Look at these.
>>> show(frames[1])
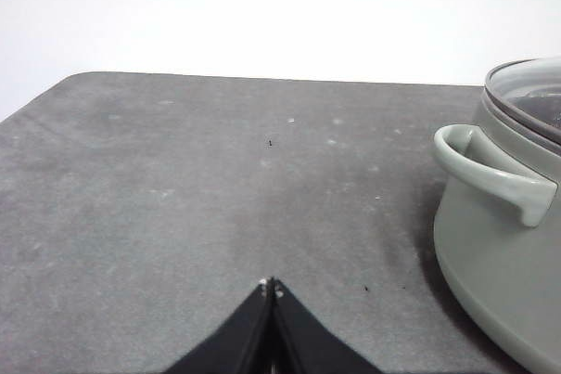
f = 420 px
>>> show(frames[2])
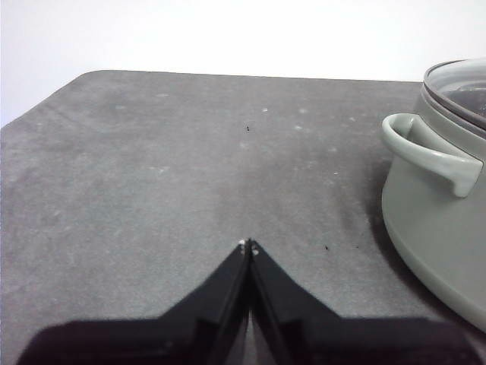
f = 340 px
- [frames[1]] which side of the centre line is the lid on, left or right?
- right
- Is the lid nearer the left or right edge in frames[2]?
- right
